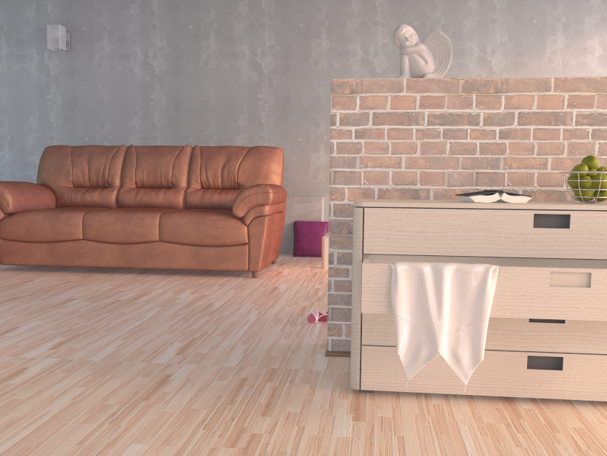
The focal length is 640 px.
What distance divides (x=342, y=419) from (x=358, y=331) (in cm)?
30

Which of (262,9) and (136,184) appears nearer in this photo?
(136,184)

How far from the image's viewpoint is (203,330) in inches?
114

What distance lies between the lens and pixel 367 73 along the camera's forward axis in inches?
236

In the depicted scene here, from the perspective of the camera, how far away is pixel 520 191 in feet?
7.79

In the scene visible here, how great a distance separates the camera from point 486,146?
7.80 ft

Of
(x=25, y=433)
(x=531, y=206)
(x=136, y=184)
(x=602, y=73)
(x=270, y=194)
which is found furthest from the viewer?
(x=602, y=73)

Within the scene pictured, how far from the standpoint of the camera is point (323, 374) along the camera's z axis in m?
2.26

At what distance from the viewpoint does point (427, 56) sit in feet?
7.98

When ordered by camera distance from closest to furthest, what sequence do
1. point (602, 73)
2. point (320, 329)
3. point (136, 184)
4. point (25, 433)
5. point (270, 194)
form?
point (25, 433)
point (320, 329)
point (270, 194)
point (136, 184)
point (602, 73)

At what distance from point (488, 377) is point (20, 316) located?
7.46ft

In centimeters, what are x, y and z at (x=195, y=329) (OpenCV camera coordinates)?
(-49, 46, 291)

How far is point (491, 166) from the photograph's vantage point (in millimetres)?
2379

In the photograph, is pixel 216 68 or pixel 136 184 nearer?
pixel 136 184

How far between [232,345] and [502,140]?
4.35 ft

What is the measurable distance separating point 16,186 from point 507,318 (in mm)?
4020

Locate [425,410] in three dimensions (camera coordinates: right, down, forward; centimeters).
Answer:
(36, 54, 191)

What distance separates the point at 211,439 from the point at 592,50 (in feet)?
17.7

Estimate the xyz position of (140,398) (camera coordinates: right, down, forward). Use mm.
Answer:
(-504, 527, 1983)

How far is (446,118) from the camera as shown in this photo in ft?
7.83

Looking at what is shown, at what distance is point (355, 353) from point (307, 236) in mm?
3811

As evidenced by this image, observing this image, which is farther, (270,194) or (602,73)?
(602,73)

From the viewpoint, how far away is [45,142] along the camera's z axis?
251 inches
